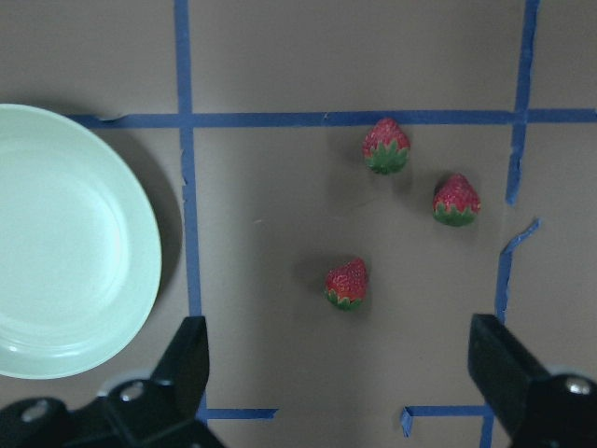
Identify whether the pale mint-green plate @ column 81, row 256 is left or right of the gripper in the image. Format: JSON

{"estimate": "left"}

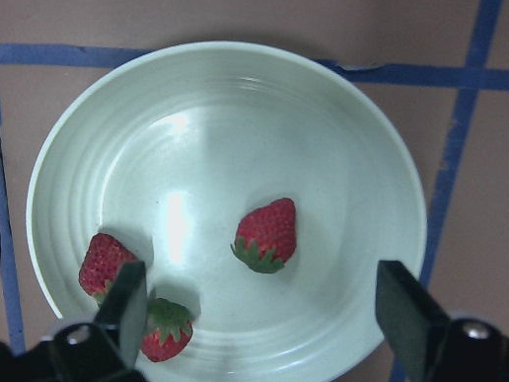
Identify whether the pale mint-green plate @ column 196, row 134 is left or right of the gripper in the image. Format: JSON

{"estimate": "left"}

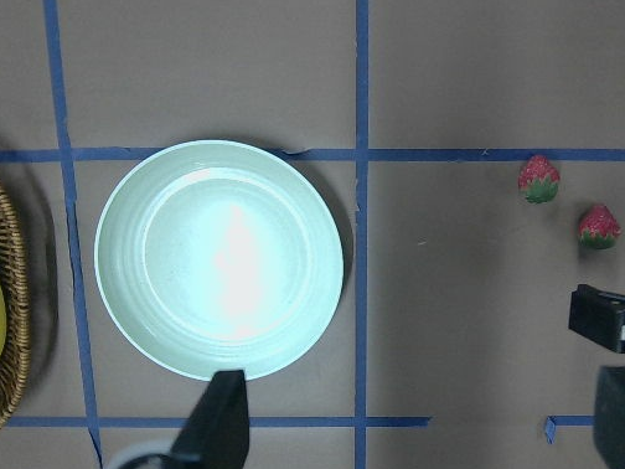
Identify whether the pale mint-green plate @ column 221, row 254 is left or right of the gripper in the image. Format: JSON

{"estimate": "left"}

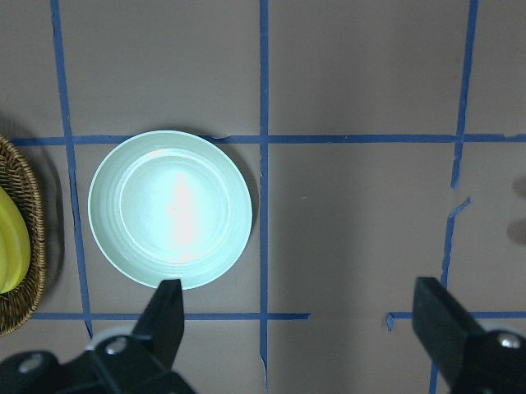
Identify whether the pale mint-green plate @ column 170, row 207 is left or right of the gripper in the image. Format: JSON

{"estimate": "left"}

